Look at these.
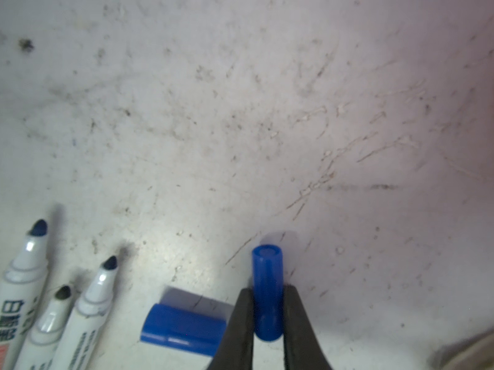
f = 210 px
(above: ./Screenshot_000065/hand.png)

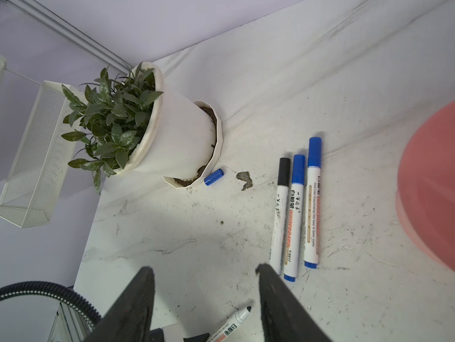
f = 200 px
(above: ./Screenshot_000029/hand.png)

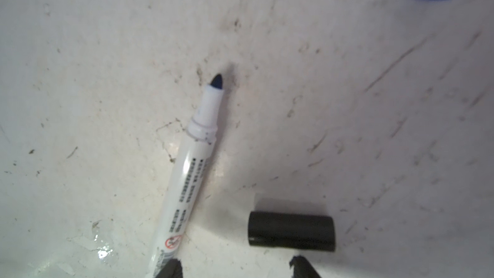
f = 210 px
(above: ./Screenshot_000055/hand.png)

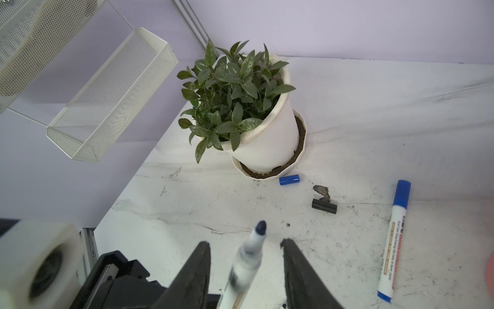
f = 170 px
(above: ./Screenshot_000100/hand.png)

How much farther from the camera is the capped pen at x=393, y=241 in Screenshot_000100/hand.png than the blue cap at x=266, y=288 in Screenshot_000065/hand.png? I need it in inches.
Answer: 4.9 inches
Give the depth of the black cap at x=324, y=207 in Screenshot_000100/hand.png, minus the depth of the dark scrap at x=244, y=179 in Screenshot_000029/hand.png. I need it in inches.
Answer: -1.8 inches
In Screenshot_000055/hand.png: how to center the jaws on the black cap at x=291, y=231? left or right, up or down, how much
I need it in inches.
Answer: right by 1.0 inches / up by 0.7 inches
